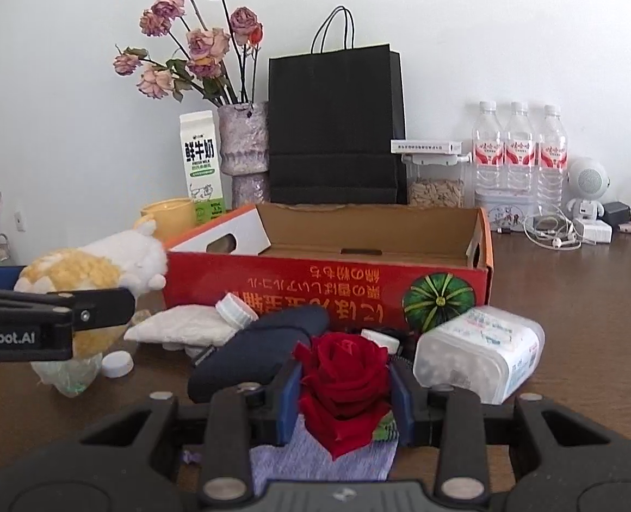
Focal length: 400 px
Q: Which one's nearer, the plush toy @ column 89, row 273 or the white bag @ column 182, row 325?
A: the plush toy
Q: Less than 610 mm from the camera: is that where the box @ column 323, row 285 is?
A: yes
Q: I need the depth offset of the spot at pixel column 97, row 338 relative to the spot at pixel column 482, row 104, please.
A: -501 mm
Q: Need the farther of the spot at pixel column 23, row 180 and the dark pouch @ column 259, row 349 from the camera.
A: the spot at pixel column 23, row 180
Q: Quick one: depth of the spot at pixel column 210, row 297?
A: 396 mm
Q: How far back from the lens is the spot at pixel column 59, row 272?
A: 182 mm
